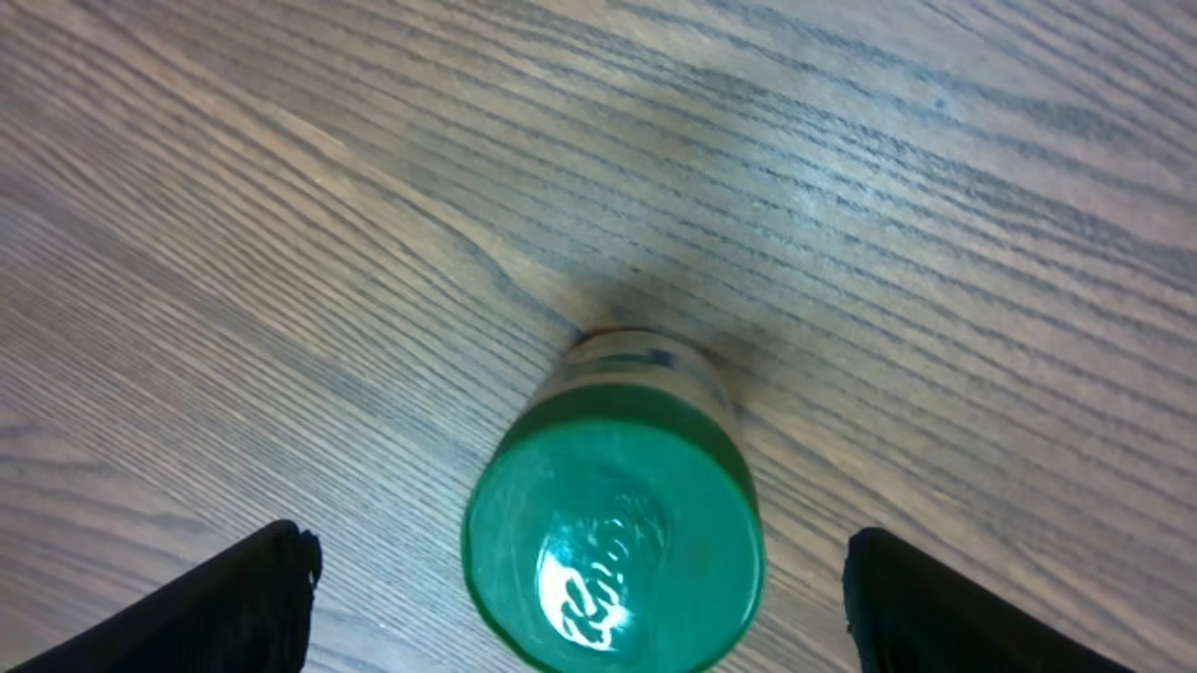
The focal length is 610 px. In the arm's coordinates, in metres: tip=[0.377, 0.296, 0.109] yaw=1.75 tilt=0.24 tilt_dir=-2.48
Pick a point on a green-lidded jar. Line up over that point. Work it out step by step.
Green-lidded jar: at (612, 541)
Going straight down, the gripper lands at: (608, 479)
Error right in the picture ≈ 0.001 m
Error up in the picture ≈ -0.013 m
Picture right, in the arm's axes = (cos(yaw), sin(yaw)) = (cos(1.75), sin(1.75)) = (-0.178, 0.984)
Picture up, in the arm's axes = (-sin(yaw), cos(yaw)) = (-0.984, -0.178)
Move = error right · picture right + error up · picture up = 0.001 · (-0.178, 0.984) + (-0.013) · (-0.984, -0.178) = (0.013, 0.003) m
Target = tip + move = (0.377, 0.296) + (0.013, 0.003) = (0.390, 0.299) m
Length of the move = √(0.013² + 0.003²) = 0.013 m
Already lined up (within 0.02 m)? 0.013 < 0.02, so yes
